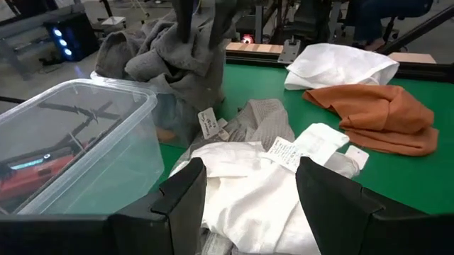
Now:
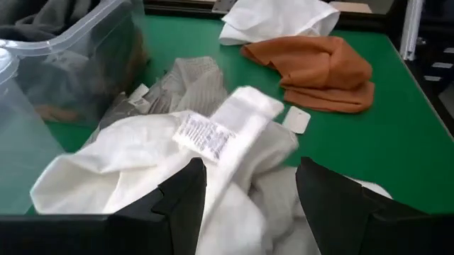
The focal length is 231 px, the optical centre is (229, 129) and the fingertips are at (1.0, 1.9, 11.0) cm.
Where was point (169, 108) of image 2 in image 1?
[245, 138]
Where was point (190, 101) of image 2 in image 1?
[262, 134]
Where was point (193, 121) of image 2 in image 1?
[280, 144]
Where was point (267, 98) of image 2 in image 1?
[336, 132]
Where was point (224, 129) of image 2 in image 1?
[304, 151]
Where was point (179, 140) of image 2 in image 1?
[269, 157]
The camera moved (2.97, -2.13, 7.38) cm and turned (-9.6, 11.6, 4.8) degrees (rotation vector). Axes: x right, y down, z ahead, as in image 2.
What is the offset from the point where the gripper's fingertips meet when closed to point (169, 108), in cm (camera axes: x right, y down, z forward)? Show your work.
In image 1: (245, 138)
Lens distortion: small
Without the rotation = (245, 138) rotated by (9.6, -11.6, -4.8) degrees = (197, 100)
Parallax in x = 197 - 169 = 28 px
Pixels from centre = 197 - 229 = -32 px
Depth = (focal length * move right - pixels from centre * move ahead) / parallax = (231 * 2.97 - (-32) * 7.38) / 28 = (686.07 - (-236.16)) / 28 = 922.23 / 28 = 32.9 cm
Right of the camera = (x - centre x) * depth / focal length = (169 - 229) * 32.9 / 231 = -8.5 cm
Down from the camera = (y - centre y) * depth / focal length = (108 - 129) * 32.9 / 231 = -3.0 cm
From the fingertips = (right, down, depth) - fingertips = (-8.5, -3.0, 32.9) - (1.0, 1.9, 11.0) = (-9.5, -4.9, 21.9) cm
Between the fingers? no
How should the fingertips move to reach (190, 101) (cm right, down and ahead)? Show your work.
In image 1: (262, 134)
Lens distortion: small
Without the rotation = (262, 134) rotated by (9.6, -11.6, -4.8) degrees = (214, 94)
Parallax in x = 214 - 190 = 24 px
Pixels from centre = 214 - 229 = -15 px
Depth = (focal length * move right - pixels from centre * move ahead) / parallax = (231 * 2.97 - (-15) * 7.38) / 24 = (686.07 - (-110.7)) / 24 = 796.77 / 24 = 33.2 cm
Right of the camera = (x - centre x) * depth / focal length = (190 - 229) * 33.2 / 231 = -5.6 cm
Down from the camera = (y - centre y) * depth / focal length = (101 - 129) * 33.2 / 231 = -4.0 cm
From the fingertips = (right, down, depth) - fingertips = (-5.6, -4.0, 33.2) - (1.0, 1.9, 11.0) = (-6.6, -5.9, 22.2) cm
Between the fingers? no
